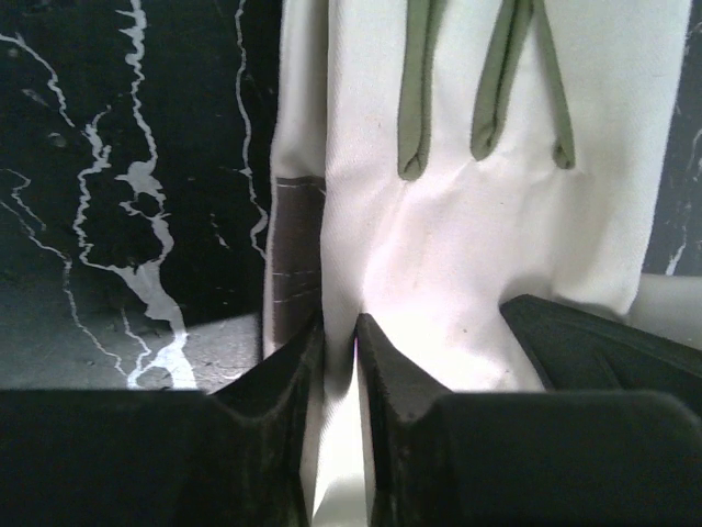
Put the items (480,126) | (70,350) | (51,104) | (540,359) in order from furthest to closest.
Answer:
(540,359) → (480,126) → (70,350) → (51,104)

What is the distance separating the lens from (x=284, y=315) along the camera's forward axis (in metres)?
0.15

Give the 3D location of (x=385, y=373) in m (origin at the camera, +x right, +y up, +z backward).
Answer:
(0.009, -0.022, -0.090)

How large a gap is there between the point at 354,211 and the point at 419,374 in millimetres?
55

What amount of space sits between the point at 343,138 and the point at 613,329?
11.4cm

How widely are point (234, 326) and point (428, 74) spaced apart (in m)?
0.10

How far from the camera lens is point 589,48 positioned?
0.14m

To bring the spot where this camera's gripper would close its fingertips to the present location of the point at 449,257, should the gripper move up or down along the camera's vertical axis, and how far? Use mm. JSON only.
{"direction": "up", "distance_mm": 22}

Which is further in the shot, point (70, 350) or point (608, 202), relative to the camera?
point (608, 202)

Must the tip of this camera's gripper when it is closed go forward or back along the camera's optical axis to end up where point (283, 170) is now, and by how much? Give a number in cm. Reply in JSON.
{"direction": "back", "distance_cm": 2.1}

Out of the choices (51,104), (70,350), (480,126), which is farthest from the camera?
(480,126)

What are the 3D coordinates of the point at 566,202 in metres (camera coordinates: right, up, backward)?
(0.085, 0.025, -0.162)

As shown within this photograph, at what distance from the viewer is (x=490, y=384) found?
0.19 metres

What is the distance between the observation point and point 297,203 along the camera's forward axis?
0.13m

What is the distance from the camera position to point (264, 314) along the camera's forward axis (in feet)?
0.48

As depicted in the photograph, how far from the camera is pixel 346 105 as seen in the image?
0.12 metres

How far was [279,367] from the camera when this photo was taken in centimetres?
9.4

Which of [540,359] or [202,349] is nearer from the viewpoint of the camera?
[202,349]

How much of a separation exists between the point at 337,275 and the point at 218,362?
53mm

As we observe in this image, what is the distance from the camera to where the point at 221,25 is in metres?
0.11

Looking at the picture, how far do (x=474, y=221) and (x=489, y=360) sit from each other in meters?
0.07

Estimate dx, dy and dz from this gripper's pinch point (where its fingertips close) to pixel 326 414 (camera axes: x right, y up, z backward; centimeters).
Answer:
(-0.5, -3.3, 0.0)

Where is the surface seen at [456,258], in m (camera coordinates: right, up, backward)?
(0.043, 0.003, -0.162)

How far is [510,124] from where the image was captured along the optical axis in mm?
152

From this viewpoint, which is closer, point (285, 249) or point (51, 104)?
point (51, 104)

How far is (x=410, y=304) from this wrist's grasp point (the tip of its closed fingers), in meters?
0.03
